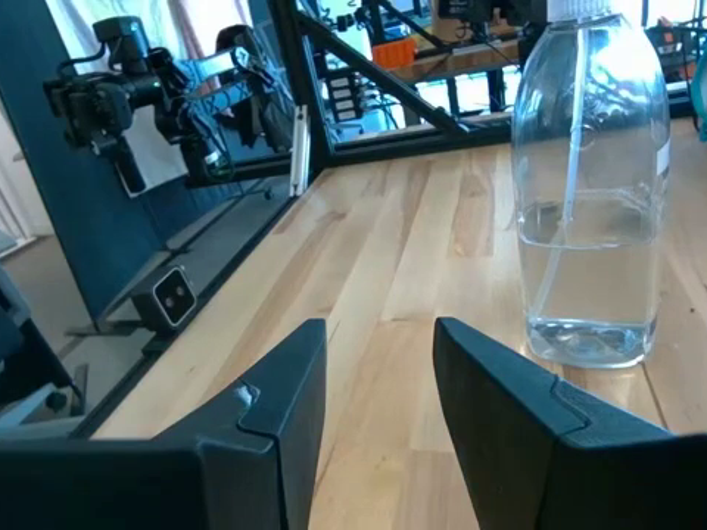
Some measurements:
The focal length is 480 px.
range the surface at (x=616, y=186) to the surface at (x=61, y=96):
80.7 centimetres.
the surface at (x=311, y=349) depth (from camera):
8.7 centimetres.
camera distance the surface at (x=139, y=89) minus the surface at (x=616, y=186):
57.0 centimetres.
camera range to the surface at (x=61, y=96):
74.0 centimetres.
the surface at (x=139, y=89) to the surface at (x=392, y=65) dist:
124.4 centimetres.
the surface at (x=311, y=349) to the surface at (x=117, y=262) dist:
299.2 centimetres.
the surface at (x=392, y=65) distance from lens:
183.8 centimetres.
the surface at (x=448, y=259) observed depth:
44.3 centimetres.
